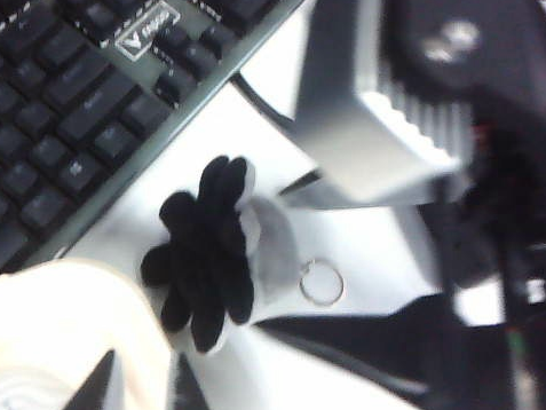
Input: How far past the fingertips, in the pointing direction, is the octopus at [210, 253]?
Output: Around 123 mm
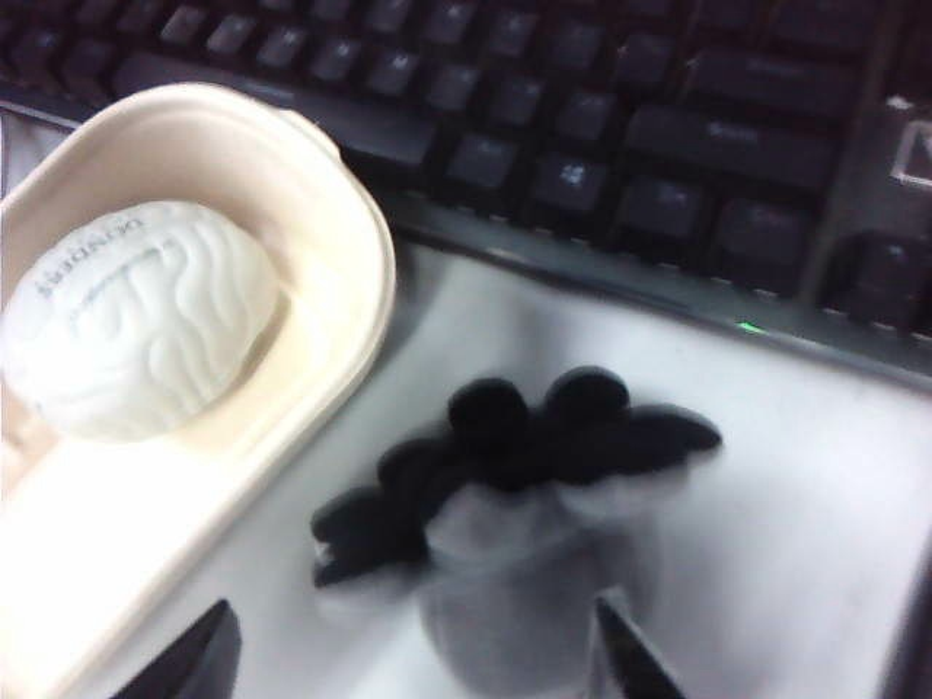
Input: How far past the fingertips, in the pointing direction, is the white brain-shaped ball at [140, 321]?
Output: Around 79 mm
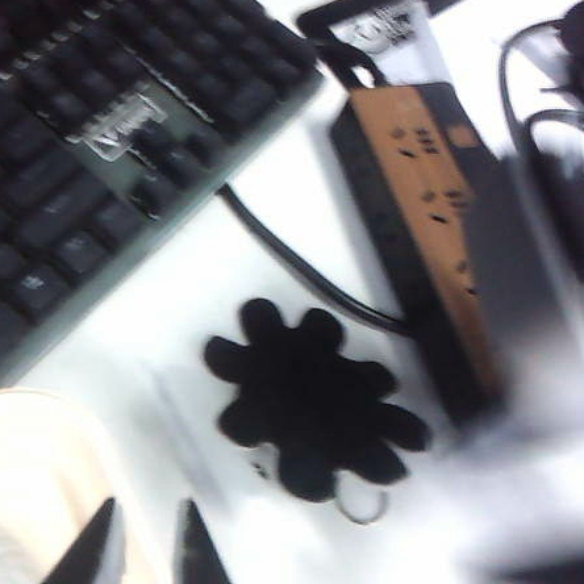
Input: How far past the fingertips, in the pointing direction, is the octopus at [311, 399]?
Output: Around 120 mm
